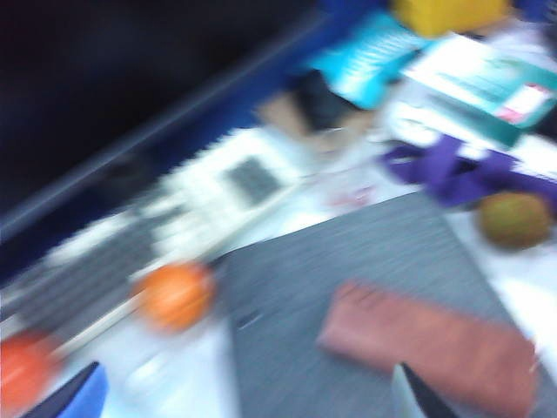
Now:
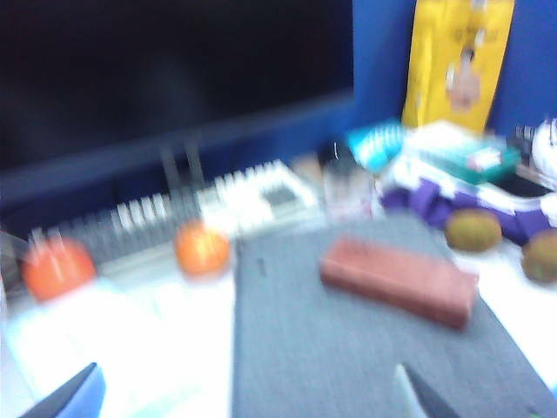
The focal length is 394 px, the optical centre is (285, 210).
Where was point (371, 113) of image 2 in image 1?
[353, 9]
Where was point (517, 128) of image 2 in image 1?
[548, 7]
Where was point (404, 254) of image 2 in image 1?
[433, 310]
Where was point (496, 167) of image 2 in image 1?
[540, 109]
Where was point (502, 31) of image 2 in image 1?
out of view
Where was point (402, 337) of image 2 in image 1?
out of view
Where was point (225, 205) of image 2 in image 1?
[191, 214]
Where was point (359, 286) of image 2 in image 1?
[378, 362]
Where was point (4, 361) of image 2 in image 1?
out of view
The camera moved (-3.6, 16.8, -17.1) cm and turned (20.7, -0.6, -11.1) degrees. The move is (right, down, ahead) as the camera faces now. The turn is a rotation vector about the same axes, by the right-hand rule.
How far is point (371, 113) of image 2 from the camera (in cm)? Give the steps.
In image 1: (353, 9)
Lens distortion: small
With the camera's turn undone = (353, 9) rotated by (-20.7, 0.6, 11.1) degrees = (371, 180)
Parallax in y = 180 - 113 = 67 px
Pixels from centre = 180 - 210 = -30 px
Depth = (focal length * move down - pixels from centre * move ahead) / parallax = (394 * 16.8 - (-30) * (-17.1)) / 67 = (6619.2 - 513) / 67 = 6106.2 / 67 = 91.1 cm
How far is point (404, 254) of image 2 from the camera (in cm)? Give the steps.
In image 1: (433, 310)
Lens distortion: small
With the camera's turn undone = (433, 310) rotated by (-20.7, 0.6, 11.1) degrees = (426, 521)
Parallax in y = 521 - 254 = 267 px
Pixels from centre = 521 - 210 = 311 px
Depth = (focal length * move down - pixels from centre * move ahead) / parallax = (394 * 16.8 - 311 * (-17.1)) / 267 = (6619.2 - (-5318.1)) / 267 = 11937.3 / 267 = 44.7 cm
